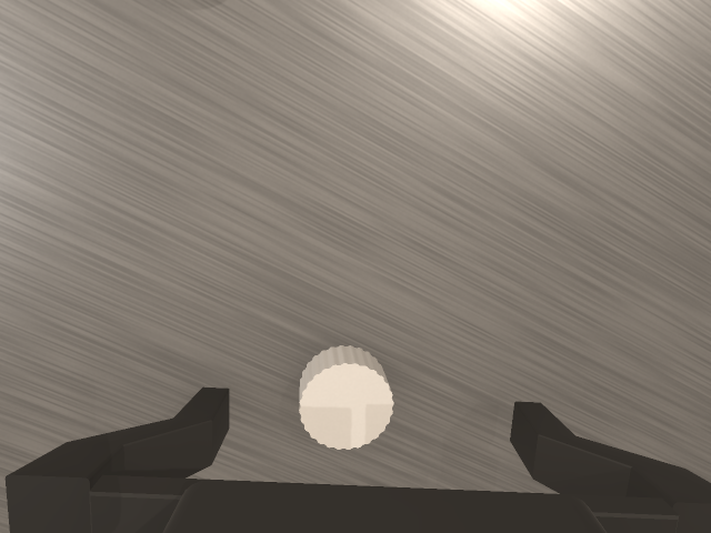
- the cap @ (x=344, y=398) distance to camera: 14.0 cm.
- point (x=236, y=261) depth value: 14.1 cm.
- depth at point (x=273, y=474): 15.8 cm.
